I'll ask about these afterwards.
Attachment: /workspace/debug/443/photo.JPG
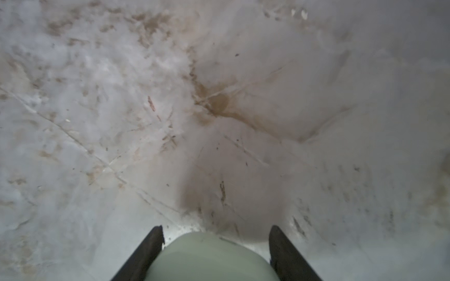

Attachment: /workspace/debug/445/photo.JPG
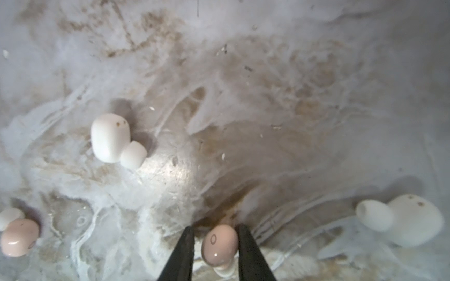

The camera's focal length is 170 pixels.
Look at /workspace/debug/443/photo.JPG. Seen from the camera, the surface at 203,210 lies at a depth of 109 millimetres.
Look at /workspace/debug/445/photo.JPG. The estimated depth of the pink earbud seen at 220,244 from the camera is 87 millimetres.
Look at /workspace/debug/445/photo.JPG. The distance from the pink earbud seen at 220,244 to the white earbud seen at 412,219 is 81 millimetres.
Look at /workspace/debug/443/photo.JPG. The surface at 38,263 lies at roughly 126 millimetres from the camera.
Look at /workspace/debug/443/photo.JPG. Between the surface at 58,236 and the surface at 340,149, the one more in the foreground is the surface at 340,149.
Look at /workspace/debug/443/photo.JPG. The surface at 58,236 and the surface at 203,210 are 112 millimetres apart.
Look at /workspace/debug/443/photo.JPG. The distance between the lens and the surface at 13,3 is 109 millimetres.
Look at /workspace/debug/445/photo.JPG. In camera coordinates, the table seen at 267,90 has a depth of 75 millimetres.
